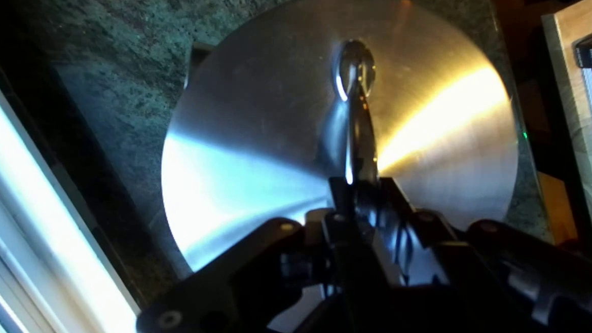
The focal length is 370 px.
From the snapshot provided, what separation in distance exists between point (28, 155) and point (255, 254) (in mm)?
416

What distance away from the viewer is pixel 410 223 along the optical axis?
0.125 meters

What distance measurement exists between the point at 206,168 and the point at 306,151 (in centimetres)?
4.9

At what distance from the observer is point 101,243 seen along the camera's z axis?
51.6cm

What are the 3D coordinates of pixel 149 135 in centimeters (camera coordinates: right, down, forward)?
(-20.1, -4.3, 50.6)

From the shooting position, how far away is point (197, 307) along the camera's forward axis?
86mm

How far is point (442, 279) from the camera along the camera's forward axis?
0.092 metres

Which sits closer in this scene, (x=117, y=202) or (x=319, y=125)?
(x=319, y=125)

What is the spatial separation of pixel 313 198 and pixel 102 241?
0.450m

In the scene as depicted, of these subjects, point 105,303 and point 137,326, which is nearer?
point 137,326

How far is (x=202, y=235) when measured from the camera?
0.185m

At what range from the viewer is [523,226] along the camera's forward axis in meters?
0.588

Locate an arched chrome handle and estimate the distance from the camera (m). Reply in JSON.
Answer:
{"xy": [361, 136], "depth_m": 0.158}

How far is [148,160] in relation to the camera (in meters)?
0.515

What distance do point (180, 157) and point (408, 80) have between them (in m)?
0.115

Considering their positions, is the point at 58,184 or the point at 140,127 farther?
the point at 140,127

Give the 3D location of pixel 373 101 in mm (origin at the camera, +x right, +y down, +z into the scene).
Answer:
(37, -31, 175)

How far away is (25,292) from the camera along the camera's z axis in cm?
41.0
